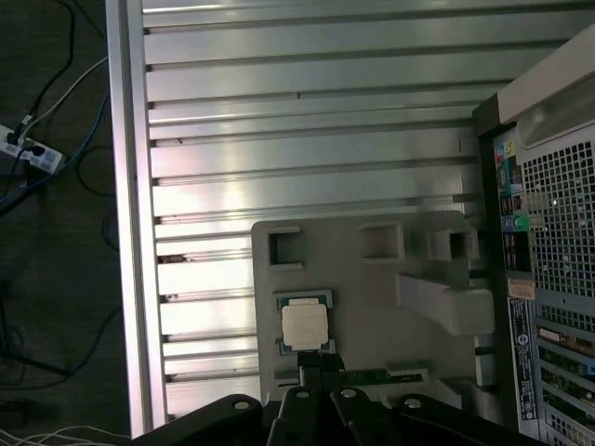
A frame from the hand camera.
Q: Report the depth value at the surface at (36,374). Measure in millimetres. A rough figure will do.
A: Estimated at 1165 mm.
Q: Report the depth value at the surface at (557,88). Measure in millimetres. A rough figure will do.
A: Estimated at 257 mm.
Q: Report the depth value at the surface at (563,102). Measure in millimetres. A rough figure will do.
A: Estimated at 270 mm.
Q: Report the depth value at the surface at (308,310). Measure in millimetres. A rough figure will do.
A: Estimated at 351 mm.
